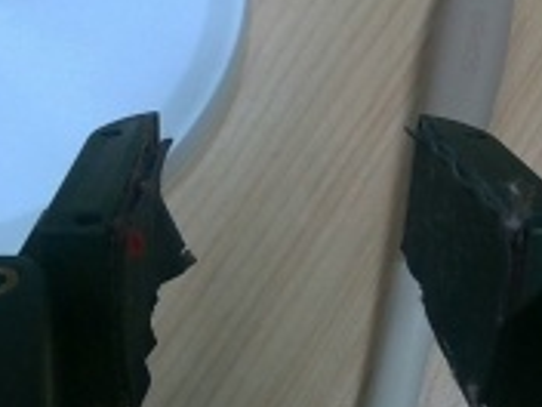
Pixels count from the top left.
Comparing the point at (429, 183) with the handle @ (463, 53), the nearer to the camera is the point at (429, 183).
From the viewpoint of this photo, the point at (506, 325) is 8.0 cm away.
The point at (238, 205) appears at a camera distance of 21.5 cm.
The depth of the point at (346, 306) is 20.4 cm.
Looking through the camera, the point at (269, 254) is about 21.0 cm away.
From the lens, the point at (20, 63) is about 22.2 cm away.
